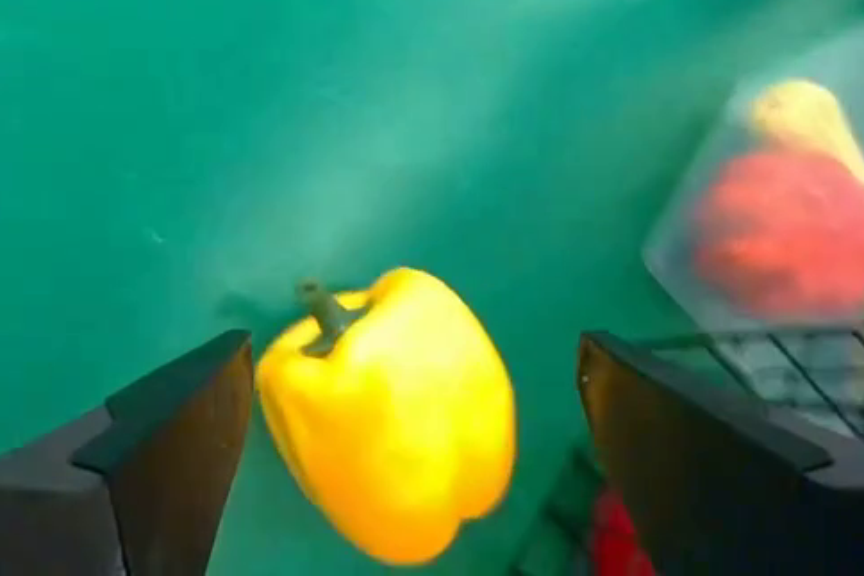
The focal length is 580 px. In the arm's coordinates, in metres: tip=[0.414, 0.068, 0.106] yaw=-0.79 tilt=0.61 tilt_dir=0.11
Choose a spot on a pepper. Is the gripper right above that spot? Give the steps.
Pepper: at (395, 416)
Spot straight below the gripper: (336, 351)
Offset right in the image ~ 0.014 m
Offset up in the image ~ -0.016 m
Image right, in the arm's axes = (cos(yaw), sin(yaw)) = (cos(-0.79), sin(-0.79)) = (0.704, -0.710)
Image up, in the arm's axes = (-sin(yaw), cos(yaw)) = (0.710, 0.704)
Move = offset right * image right + offset up * image up = 0.014 * (0.704, -0.710) + (-0.016) * (0.710, 0.704) = (-0.002, -0.021) m
New position = tip + move = (0.414, 0.068) + (-0.002, -0.021) = (0.412, 0.047) m
Distance to move = sqrt((-0.002)**2 + (-0.021)**2) = 0.021 m
Lined up (within 0.02 m)? 0.021 >= 0.02, so no
